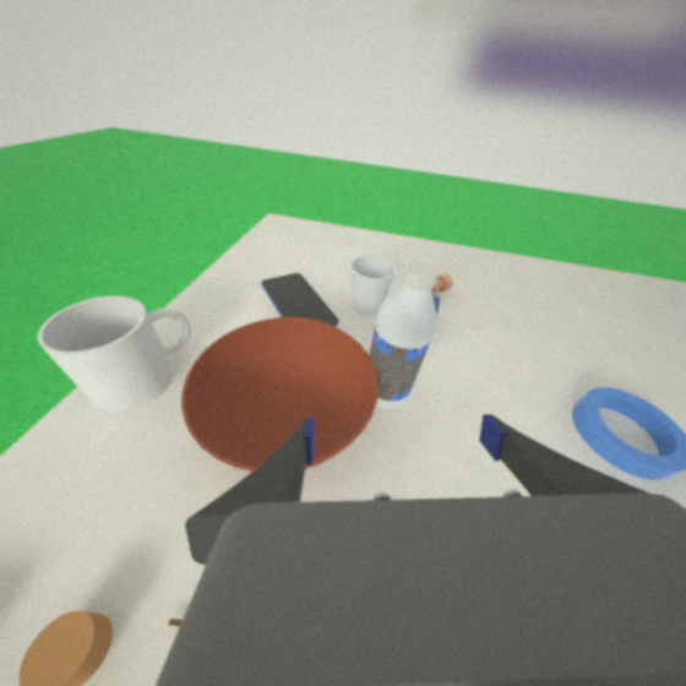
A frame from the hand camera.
Should the jaws be shifted right to match up with the bolt at (442, 283)?
a) Yes b) No
a) Yes
side-to-side offset of the point at (120, 361) from fingertips
a) 24.0 cm right b) 24.0 cm left
b) 24.0 cm left
How far does the hand have to reach forward to get level with the phone at (298, 299)?
a) 36.6 cm b) 67.7 cm c) 231.3 cm d) 125.1 cm
a) 36.6 cm
How far the fingers are from the roll of tape at (620, 451)?
a) 33.0 cm b) 92.6 cm c) 46.5 cm d) 65.7 cm
a) 33.0 cm
Compute the displacement from the fingertips to the bottle at (404, 333) in the end-effector frame.
a) 3.5 cm left, 0.9 cm up, 14.0 cm forward b) 3.5 cm right, 0.9 cm up, 14.0 cm forward
b) 3.5 cm right, 0.9 cm up, 14.0 cm forward
